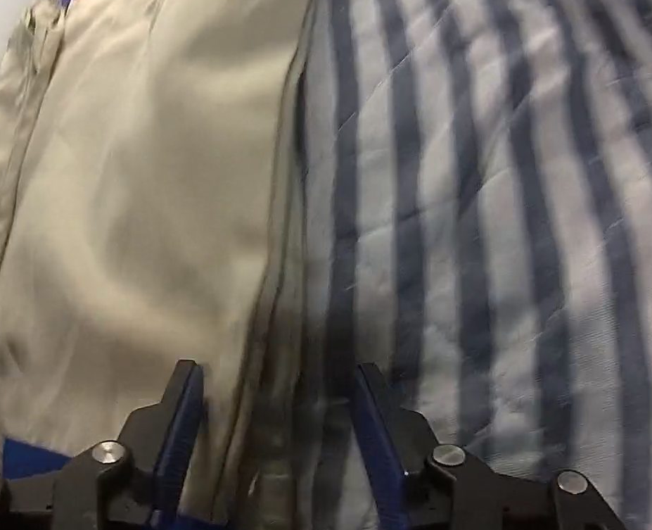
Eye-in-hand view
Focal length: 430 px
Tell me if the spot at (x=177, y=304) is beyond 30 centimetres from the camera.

Nope

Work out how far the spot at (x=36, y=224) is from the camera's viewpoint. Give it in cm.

23.3 centimetres

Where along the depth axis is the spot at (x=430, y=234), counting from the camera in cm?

11.9 centimetres

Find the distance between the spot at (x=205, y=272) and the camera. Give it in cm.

14.0 centimetres

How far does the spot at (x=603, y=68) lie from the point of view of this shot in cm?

10.0 centimetres

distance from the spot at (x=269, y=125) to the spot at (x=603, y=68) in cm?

11.1 centimetres

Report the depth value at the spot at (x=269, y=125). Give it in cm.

14.0 centimetres

